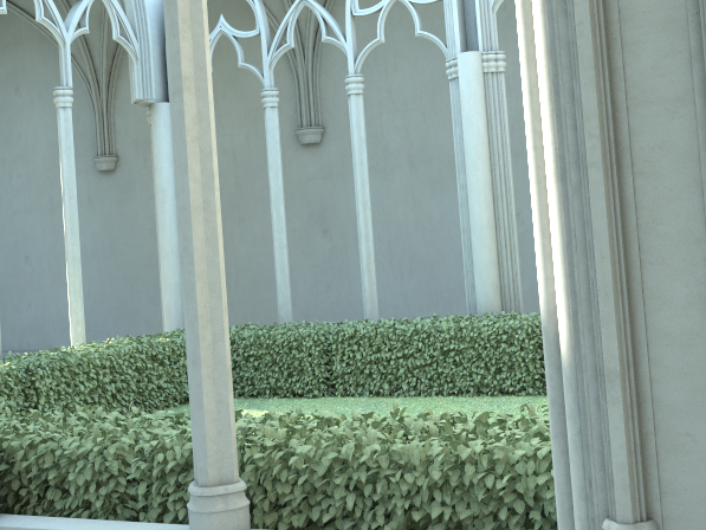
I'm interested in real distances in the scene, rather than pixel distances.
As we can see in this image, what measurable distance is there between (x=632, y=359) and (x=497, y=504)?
121 cm

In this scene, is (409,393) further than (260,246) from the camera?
No

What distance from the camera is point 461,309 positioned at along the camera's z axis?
17.4 meters

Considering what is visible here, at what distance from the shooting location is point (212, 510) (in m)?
4.33

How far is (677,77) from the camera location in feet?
10.8

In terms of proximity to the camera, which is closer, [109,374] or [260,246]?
[109,374]

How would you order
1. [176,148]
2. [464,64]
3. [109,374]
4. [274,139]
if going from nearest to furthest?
1. [176,148]
2. [109,374]
3. [464,64]
4. [274,139]

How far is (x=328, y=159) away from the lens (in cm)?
1838

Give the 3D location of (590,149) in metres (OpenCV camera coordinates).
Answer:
(0.76, -0.37, 3.35)

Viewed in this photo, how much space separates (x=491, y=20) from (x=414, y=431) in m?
8.73

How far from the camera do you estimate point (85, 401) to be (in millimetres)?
11528

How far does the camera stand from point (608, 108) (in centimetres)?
335

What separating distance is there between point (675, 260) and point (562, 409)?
715 millimetres

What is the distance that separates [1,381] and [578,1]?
829 cm

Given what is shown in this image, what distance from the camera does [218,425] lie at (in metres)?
4.39

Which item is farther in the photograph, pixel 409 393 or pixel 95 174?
pixel 95 174

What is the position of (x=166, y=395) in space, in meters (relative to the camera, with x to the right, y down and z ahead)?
(-2.27, 1.58, 12.81)

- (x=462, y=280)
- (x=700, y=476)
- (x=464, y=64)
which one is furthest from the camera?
(x=462, y=280)

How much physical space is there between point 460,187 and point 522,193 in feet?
13.9

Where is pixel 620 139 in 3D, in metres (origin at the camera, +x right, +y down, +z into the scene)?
(0.86, -0.41, 3.38)

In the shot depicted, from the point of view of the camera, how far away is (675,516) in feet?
11.0

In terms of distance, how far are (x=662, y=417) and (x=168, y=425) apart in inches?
123

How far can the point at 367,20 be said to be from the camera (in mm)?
17946
